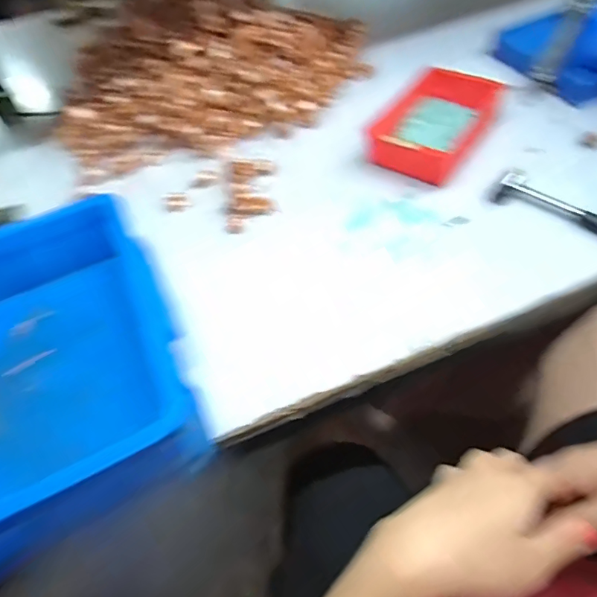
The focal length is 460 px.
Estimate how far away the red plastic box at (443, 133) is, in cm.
68.1
